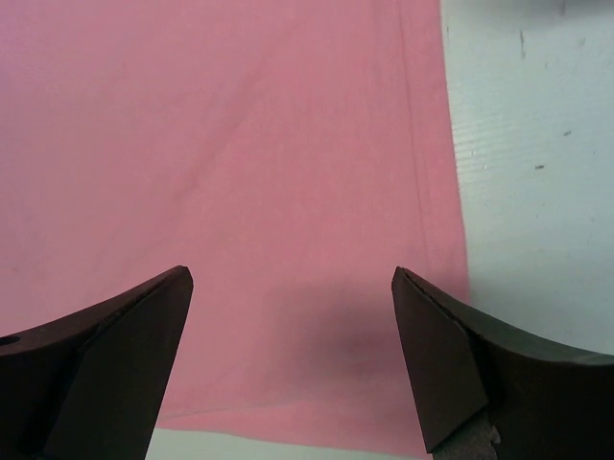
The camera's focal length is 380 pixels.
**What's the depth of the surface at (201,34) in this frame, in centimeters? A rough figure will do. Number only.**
26

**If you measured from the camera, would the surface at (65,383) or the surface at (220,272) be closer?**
surface at (65,383)

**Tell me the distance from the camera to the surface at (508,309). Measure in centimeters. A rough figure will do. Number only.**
21

